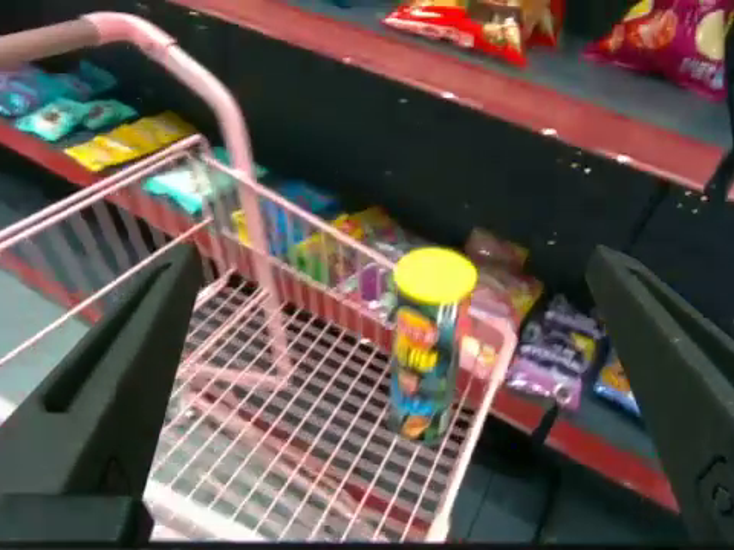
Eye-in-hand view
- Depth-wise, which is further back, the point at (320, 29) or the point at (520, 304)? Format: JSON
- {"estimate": "point at (520, 304)"}
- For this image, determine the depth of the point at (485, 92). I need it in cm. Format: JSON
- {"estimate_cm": 51.6}
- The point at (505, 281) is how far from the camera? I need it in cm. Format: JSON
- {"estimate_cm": 88.2}
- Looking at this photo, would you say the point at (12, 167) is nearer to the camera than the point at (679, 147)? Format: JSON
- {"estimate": false}
